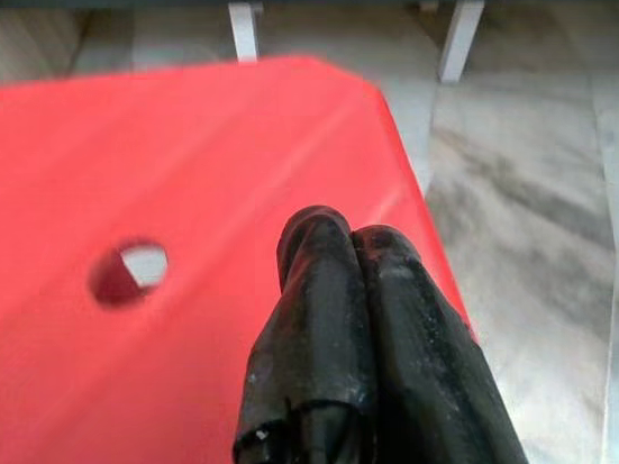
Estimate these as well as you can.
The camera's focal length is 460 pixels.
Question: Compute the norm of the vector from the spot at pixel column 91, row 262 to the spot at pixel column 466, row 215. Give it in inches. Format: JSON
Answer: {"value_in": 25.4}

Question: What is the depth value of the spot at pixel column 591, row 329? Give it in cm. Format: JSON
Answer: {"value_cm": 62.4}

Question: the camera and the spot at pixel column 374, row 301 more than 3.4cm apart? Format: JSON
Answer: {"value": true}

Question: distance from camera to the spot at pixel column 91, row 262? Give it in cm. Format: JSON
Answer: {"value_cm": 18.0}

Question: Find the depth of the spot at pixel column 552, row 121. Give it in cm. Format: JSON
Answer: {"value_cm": 83.7}

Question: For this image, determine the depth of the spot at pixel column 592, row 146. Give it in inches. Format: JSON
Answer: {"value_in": 31.7}

